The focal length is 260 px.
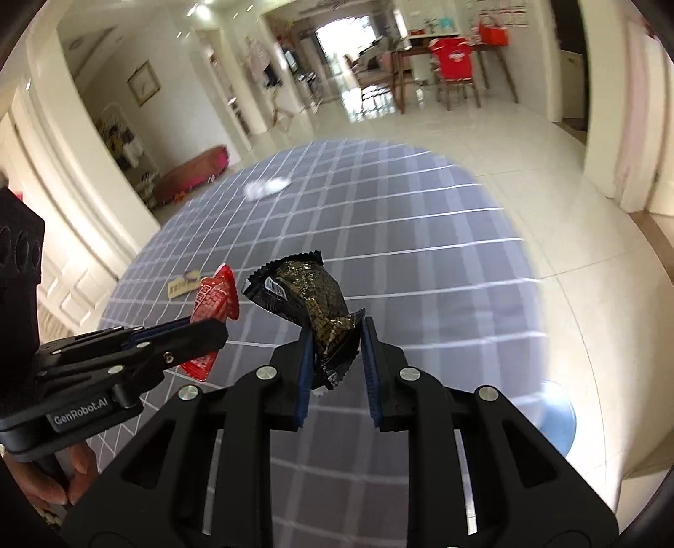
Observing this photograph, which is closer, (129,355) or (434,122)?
(129,355)

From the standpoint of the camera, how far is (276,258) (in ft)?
0.724

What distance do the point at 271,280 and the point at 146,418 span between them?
0.169 m

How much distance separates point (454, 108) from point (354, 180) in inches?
106.62

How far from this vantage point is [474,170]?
4.510ft

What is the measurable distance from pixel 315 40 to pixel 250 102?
2.069 meters

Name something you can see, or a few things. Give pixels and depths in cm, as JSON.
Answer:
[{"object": "dark wrapper", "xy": [311, 295], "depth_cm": 11.5}]

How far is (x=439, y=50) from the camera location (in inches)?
67.26

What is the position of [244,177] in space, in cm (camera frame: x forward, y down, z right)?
(39.2, -13.5, -15.5)

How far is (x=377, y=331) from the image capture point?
0.480 ft

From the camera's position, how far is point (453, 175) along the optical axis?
0.224m

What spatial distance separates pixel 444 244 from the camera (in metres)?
0.174

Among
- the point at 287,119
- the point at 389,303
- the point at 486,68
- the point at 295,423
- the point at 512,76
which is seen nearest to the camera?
the point at 295,423

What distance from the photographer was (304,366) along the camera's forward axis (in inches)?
3.13

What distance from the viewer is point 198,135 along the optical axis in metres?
2.518

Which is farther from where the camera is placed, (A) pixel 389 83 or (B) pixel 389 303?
(A) pixel 389 83

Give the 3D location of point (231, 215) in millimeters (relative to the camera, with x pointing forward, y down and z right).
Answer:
(310, -56, -139)

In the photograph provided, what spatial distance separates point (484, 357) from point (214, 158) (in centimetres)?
311.0
